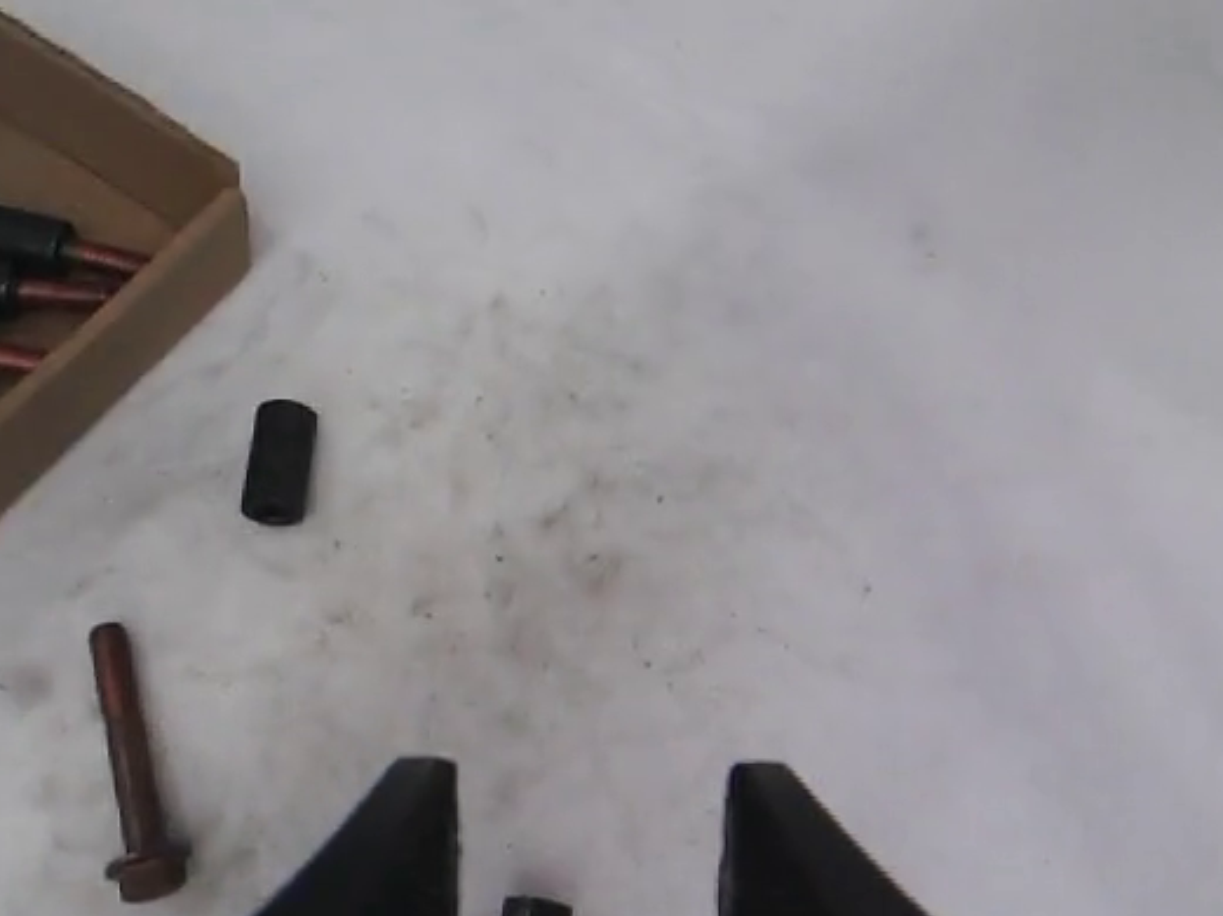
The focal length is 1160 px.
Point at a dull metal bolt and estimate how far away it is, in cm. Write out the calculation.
Position in the image: (153, 867)
Edge pixels: (132, 654), (150, 900)
Span in pixels = sqrt((150 - 132)^2 + (900 - 654)^2) = 247 px
Real span ≈ 6.5 cm
Depth = focal length * real span / span in pixels = 1160 * 6.5 / 247 = 30.5 cm
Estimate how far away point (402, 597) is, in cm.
33.4
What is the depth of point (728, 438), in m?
0.371
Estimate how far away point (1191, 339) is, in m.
0.412
